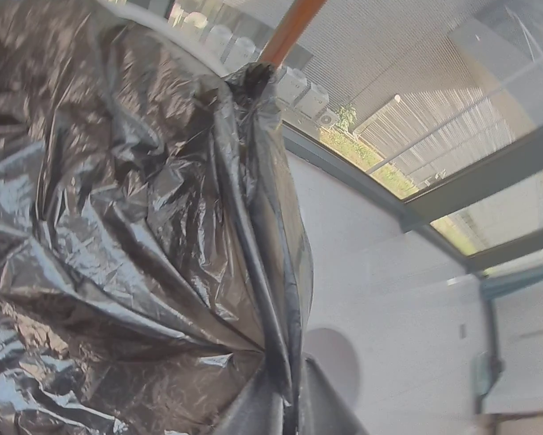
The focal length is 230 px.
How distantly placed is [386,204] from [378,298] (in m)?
0.517

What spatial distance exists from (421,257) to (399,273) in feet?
1.216

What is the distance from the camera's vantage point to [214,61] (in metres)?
0.645

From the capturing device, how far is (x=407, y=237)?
49.71 inches

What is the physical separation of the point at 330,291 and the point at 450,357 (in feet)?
4.265

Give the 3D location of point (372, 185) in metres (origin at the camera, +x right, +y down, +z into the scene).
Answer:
(0.492, -0.160, 1.062)

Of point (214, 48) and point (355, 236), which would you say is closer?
point (214, 48)

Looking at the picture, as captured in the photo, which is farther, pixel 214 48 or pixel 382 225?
pixel 382 225

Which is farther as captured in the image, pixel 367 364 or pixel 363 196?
pixel 363 196

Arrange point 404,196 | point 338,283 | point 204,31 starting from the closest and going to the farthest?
1. point 204,31
2. point 338,283
3. point 404,196

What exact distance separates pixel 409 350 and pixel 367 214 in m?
0.711

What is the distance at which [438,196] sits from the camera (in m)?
1.071

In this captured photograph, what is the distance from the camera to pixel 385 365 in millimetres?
768

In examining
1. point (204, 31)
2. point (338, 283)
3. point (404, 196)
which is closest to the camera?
point (204, 31)

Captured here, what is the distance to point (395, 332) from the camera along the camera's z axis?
884mm

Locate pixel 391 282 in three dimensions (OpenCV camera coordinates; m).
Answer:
(0.579, 0.307, 0.991)

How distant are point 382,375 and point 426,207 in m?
0.894

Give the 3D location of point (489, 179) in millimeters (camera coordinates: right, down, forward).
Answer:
(1056, -210, 845)

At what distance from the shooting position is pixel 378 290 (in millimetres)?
912

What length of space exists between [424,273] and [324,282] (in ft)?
3.063

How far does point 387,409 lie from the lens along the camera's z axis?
2.248 feet

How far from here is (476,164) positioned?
90.8 centimetres

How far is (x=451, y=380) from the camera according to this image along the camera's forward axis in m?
1.056
